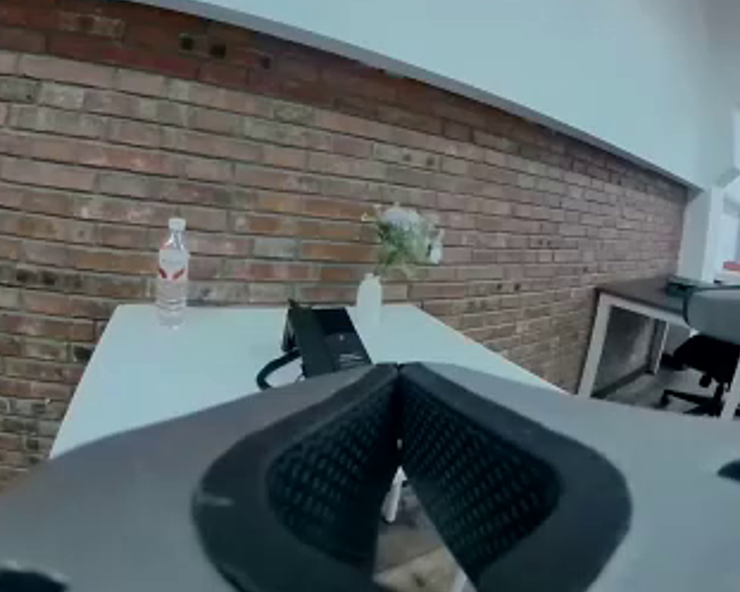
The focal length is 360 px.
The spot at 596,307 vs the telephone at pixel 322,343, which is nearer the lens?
telephone at pixel 322,343
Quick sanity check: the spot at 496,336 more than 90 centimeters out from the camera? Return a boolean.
true
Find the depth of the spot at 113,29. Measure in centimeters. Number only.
57.6
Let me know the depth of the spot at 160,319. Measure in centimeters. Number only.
73.9
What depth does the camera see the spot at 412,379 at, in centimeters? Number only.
10.9
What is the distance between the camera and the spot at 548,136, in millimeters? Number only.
1252
